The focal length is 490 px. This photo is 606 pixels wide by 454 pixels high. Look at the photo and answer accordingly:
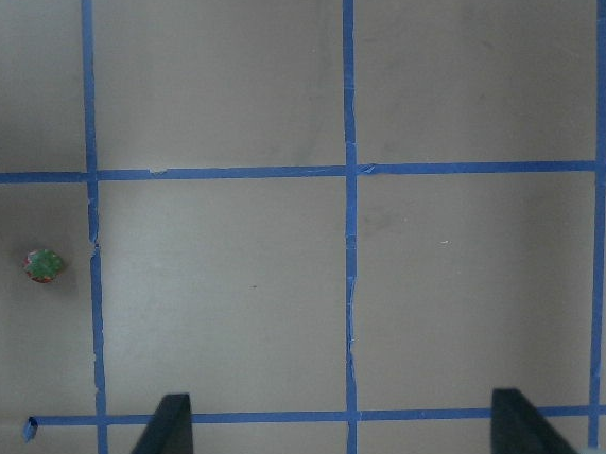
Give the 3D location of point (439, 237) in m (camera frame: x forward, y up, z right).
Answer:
(0.469, -0.010, 0.130)

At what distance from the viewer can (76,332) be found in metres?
0.473

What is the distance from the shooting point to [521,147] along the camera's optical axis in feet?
1.518

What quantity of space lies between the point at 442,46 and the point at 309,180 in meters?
0.174

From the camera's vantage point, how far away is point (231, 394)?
48.0cm

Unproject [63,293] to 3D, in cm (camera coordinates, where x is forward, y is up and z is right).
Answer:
(47.0, -6.3, -22.9)

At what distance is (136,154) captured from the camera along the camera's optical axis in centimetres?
45.9

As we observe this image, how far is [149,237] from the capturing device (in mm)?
466

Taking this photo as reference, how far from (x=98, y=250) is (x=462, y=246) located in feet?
1.134

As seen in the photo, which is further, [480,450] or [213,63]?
[480,450]

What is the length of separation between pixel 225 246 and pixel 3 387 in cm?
25.8

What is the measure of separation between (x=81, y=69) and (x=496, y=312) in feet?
1.485

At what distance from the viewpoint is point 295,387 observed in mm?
480

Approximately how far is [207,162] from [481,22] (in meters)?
0.283

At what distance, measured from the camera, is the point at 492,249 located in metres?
0.471

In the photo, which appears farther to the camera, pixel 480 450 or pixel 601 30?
pixel 480 450

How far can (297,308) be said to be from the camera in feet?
1.554

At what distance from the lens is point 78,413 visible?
48.1 centimetres

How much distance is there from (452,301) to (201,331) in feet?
0.798

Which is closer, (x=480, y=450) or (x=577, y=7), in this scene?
(x=577, y=7)

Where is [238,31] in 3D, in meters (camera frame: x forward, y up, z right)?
(0.451, 0.180, -0.059)
